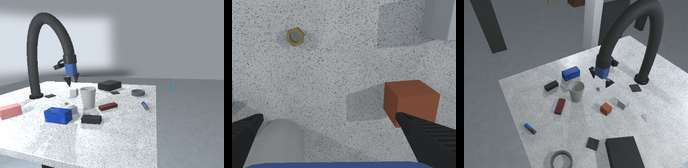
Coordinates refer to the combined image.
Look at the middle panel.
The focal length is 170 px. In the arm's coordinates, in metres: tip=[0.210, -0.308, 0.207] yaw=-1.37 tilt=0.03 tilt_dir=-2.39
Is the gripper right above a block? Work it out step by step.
Block: at (410, 100)
Spot straight below the gripper: (325, 65)
Gap right in the picture ≈ 0.094 m
Gap up in the picture ≈ -0.028 m
Picture right, in the arm's axes = (cos(yaw), sin(yaw)) = (cos(-1.37), sin(-1.37)) = (0.199, -0.980)
Picture up, in the arm's axes = (-sin(yaw), cos(yaw)) = (0.980, 0.199)
Move = gap right * picture right + gap up * picture up = 0.094 * (0.199, -0.980) + (-0.028) * (0.980, 0.199) = (-0.009, -0.098) m
Target = tip + move = (0.210, -0.308) + (-0.009, -0.098) = (0.201, -0.406) m
Distance to move = sqrt((-0.009)^2 + (-0.098)^2) = 0.098 m
Lined up (within 0.02 m)? 0.098 >= 0.02, so no
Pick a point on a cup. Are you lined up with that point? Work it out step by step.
Cup: at (278, 144)
Spot straight below the gripper: (325, 65)
Gap right in the picture ≈ -0.056 m
Gap up in the picture ≈ -0.073 m
Picture right, in the arm's axes = (cos(yaw), sin(yaw)) = (cos(-1.37), sin(-1.37)) = (0.199, -0.980)
Picture up, in the arm's axes = (-sin(yaw), cos(yaw)) = (0.980, 0.199)
Move = gap right * picture right + gap up * picture up = -0.056 * (0.199, -0.980) + (-0.073) * (0.980, 0.199) = (-0.083, 0.040) m
Target = tip + move = (0.210, -0.308) + (-0.083, 0.040) = (0.127, -0.268) m
Distance to move = sqrt((-0.083)^2 + 0.040^2) = 0.092 m
Lined up (within 0.02 m)? 0.092 >= 0.02, so no
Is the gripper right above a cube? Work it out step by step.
Cube: at (444, 15)
Spot straight below the gripper: (325, 65)
Gap right in the picture ≈ 0.115 m
Gap up in the picture ≈ 0.060 m
Picture right, in the arm's axes = (cos(yaw), sin(yaw)) = (cos(-1.37), sin(-1.37)) = (0.199, -0.980)
Picture up, in the arm's axes = (-sin(yaw), cos(yaw)) = (0.980, 0.199)
Move = gap right * picture right + gap up * picture up = 0.115 * (0.199, -0.980) + 0.060 * (0.980, 0.199) = (0.082, -0.101) m
Target = tip + move = (0.210, -0.308) + (0.082, -0.101) = (0.292, -0.409) m
Distance to move = sqrt(0.082^2 + (-0.101)^2) = 0.130 m
Lined up (within 0.02 m)? 0.130 >= 0.02, so no
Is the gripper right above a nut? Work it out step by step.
Nut: at (290, 39)
Spot straight below the gripper: (325, 65)
Gap right in the picture ≈ -0.042 m
Gap up in the picture ≈ 0.036 m
Picture right, in the arm's axes = (cos(yaw), sin(yaw)) = (cos(-1.37), sin(-1.37)) = (0.199, -0.980)
Picture up, in the arm's axes = (-sin(yaw), cos(yaw)) = (0.980, 0.199)
Move = gap right * picture right + gap up * picture up = -0.042 * (0.199, -0.980) + 0.036 * (0.980, 0.199) = (0.027, 0.048) m
Target = tip + move = (0.210, -0.308) + (0.027, 0.048) = (0.237, -0.260) m
Distance to move = sqrt(0.027^2 + 0.048^2) = 0.055 m
Lined up (within 0.02 m)? 0.055 >= 0.02, so no
